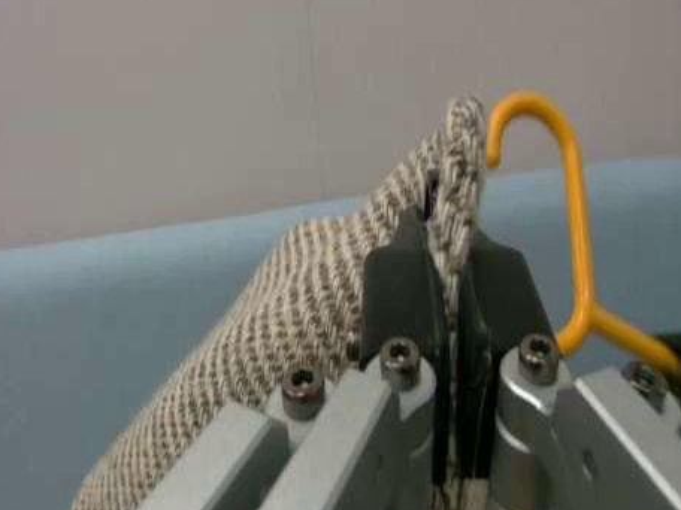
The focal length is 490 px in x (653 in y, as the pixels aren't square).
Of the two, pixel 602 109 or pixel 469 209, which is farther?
pixel 602 109

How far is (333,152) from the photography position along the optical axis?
0.751 metres

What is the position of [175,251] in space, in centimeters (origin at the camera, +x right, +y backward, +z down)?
(-20.9, -64.4, -0.4)

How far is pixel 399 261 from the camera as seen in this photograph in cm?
12.3

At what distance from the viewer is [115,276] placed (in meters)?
0.636

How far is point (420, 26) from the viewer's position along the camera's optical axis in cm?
72.2

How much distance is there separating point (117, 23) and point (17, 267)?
0.276 metres

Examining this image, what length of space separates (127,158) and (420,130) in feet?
1.425

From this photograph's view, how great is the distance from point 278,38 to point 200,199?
0.214 meters

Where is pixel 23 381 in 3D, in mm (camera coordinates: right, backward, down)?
(-389, -637, 116)

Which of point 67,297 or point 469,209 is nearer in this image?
point 469,209

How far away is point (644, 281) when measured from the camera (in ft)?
2.070

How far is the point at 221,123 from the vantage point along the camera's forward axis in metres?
0.732

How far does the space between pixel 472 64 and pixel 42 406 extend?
687 mm

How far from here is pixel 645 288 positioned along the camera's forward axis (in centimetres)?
63.2

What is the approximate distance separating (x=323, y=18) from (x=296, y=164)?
0.548 feet

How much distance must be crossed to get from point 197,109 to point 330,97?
0.636ft

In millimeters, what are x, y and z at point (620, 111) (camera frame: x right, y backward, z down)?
(467, -760, -180)

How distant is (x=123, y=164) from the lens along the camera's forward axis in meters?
0.732

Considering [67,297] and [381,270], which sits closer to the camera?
[381,270]

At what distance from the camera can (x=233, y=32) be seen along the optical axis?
711mm
